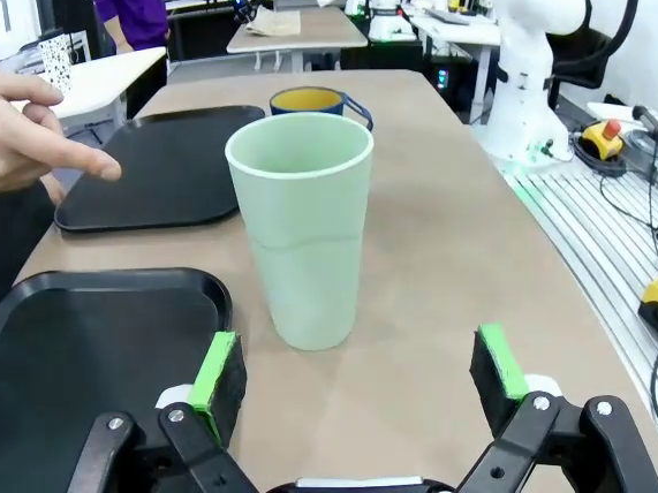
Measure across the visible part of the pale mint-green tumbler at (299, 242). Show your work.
Real size ≈ 17.1 cm
Endpoints: (299, 113), (299, 348)
Size in the image = 348 - 113 = 235 px
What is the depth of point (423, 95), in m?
0.778
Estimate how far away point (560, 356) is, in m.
0.299
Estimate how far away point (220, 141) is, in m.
0.600
